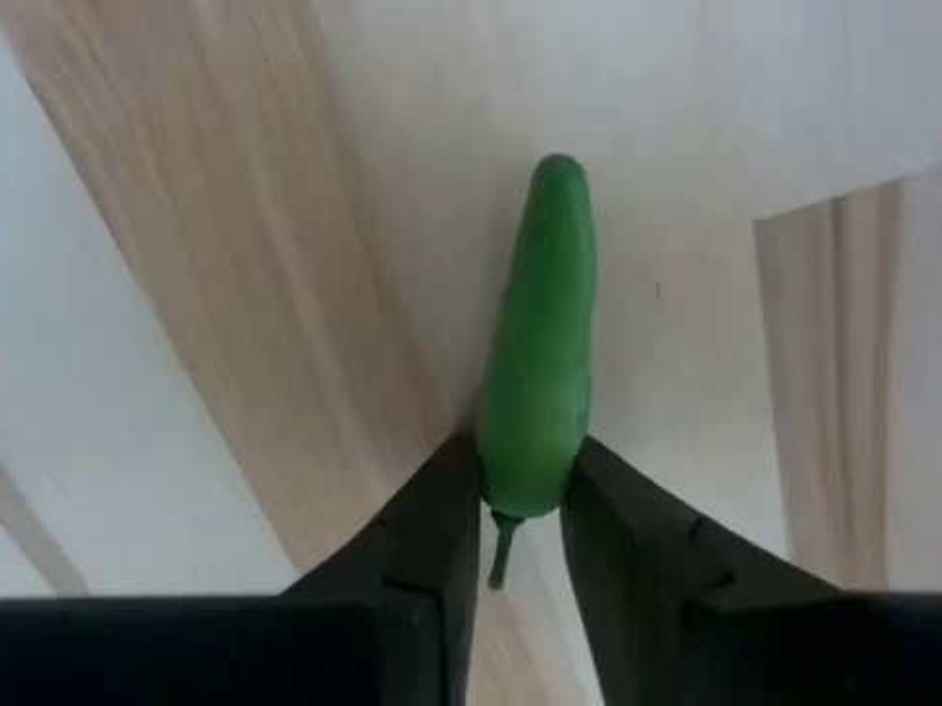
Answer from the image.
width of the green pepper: 1.6 cm
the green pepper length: 5.3 cm
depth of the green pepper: 8.8 cm
